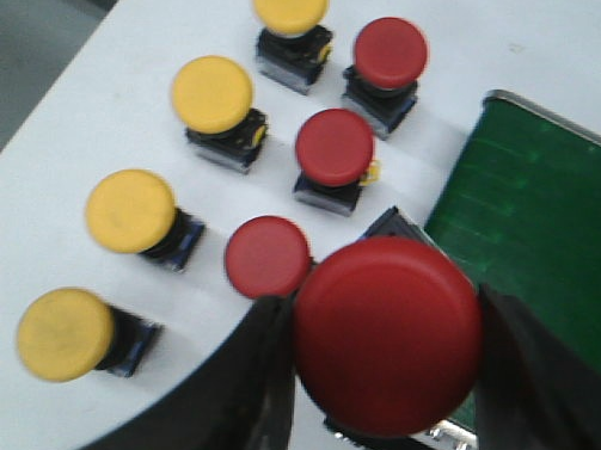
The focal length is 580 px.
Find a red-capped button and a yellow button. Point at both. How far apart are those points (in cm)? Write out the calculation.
Red-capped button: pixel (267, 251), depth ≈ 26.0 cm
Yellow button: pixel (65, 334), depth ≈ 24.6 cm
Offset in the image plane ≈ 8.8 cm
Depth offset = 26.0 - 24.6 = 1.4 cm
Straight-line distance = sqrt(offset in the image plane^2 + depth offset^2) = sqrt(8.8^2 + 1.4^2) = 8.9 cm
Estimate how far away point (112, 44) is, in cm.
35.7
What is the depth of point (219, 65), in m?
0.28
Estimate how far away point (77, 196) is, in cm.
33.3
